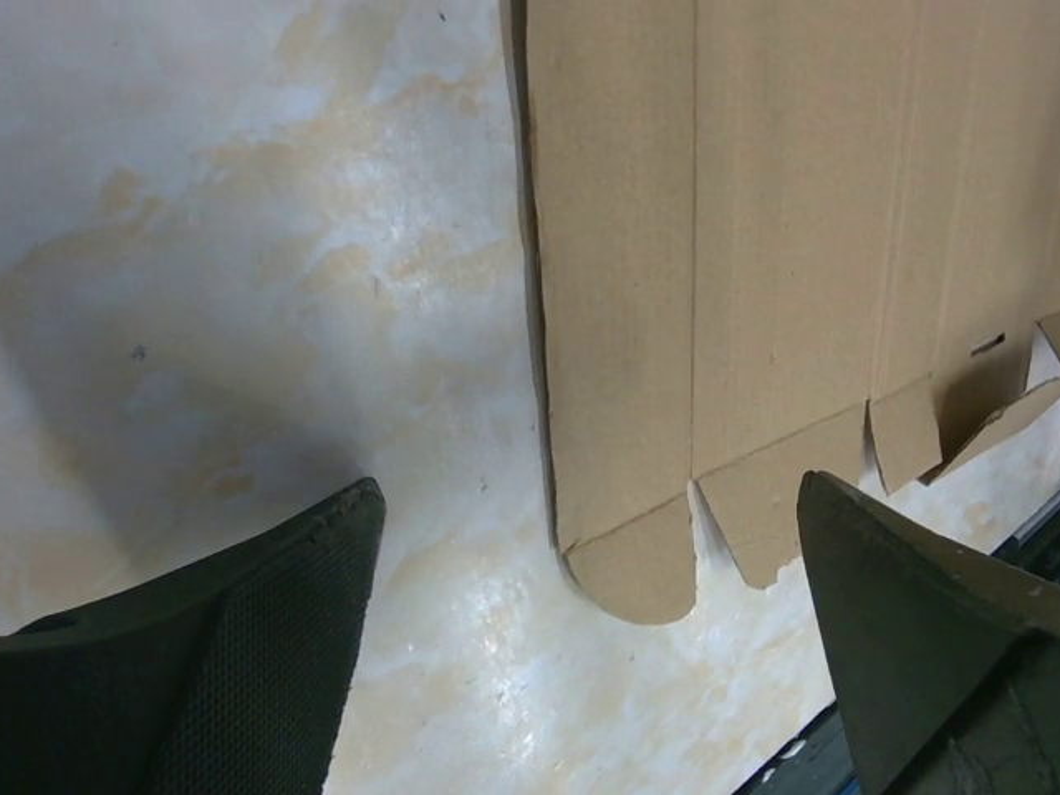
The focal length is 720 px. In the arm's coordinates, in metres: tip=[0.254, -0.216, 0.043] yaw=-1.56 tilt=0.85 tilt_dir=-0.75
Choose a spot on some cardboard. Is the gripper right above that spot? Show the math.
Cardboard: at (827, 166)
Where the gripper would land: (513, 448)
Error right in the picture ≈ 0.112 m
Error up in the picture ≈ 0.067 m
Picture right, in the arm's axes = (cos(yaw), sin(yaw)) = (cos(-1.56), sin(-1.56)) = (0.011, -1.000)
Picture up, in the arm's axes = (-sin(yaw), cos(yaw)) = (1.000, 0.011)
Move = error right × picture right + error up × picture up = 0.112 × (0.011, -1.000) + 0.067 × (1.000, 0.011) = (0.068, -0.111) m
Goal = tip + move = (0.254, -0.216) + (0.068, -0.111) = (0.322, -0.327) m
Distance to move = √(0.068² + (-0.111)²) = 0.130 m
Lined up (within 0.02 m)? 0.130 ≥ 0.02, so no
